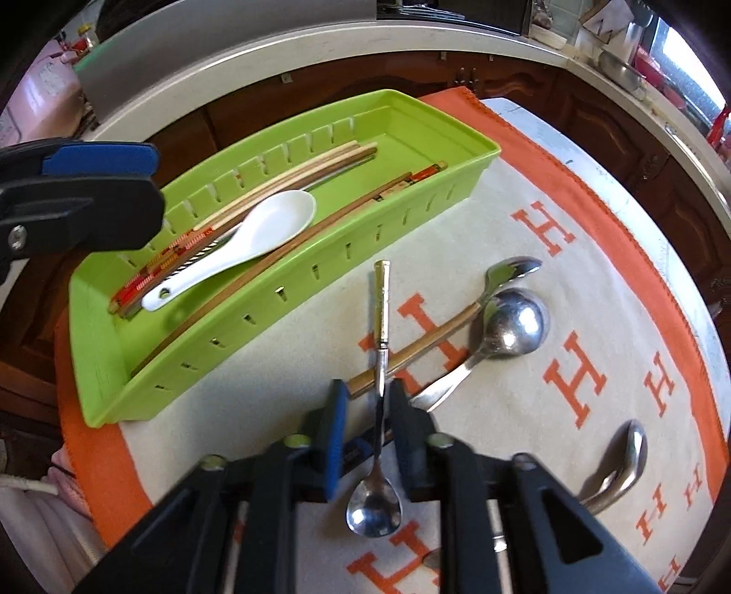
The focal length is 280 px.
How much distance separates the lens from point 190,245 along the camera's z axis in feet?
0.54

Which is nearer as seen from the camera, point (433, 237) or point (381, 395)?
point (381, 395)

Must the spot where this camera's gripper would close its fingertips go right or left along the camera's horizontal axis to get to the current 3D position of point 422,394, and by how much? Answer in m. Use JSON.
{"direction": "right", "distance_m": 0.027}

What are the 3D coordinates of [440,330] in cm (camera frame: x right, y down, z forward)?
(4.0, 0.8, 14.8)

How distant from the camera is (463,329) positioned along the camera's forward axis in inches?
5.94

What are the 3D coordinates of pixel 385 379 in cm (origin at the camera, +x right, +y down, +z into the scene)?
(1.0, 3.3, 13.7)

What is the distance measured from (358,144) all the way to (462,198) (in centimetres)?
10.0

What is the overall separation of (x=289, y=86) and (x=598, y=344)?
1.224 feet

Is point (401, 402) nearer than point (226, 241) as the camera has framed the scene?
Yes

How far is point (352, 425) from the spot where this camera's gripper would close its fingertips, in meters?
0.02

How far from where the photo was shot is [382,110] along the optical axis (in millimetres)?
197

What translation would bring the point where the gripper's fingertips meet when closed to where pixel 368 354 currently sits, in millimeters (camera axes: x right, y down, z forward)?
(0, -16, 16)

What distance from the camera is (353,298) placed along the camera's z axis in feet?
0.52

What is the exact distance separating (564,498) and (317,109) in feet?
0.82

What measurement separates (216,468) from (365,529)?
7.1 centimetres

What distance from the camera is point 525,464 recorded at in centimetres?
6.4

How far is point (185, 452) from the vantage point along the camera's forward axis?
0.12 m

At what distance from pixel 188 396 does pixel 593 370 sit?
256 millimetres

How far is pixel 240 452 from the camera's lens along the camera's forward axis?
0.12m

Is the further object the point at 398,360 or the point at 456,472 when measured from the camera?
the point at 398,360

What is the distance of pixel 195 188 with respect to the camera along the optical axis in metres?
0.15

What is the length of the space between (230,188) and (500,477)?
223 mm

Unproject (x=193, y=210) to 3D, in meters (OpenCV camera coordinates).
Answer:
(-0.124, -0.075, 0.163)

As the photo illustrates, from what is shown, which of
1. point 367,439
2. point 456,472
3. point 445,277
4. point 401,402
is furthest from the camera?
point 445,277

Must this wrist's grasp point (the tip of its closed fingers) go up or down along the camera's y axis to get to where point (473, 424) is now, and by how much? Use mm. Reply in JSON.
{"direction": "down", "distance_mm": 21}

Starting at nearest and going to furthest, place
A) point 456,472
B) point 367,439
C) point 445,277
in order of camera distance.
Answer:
point 456,472
point 367,439
point 445,277

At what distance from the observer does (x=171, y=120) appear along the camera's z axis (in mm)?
159
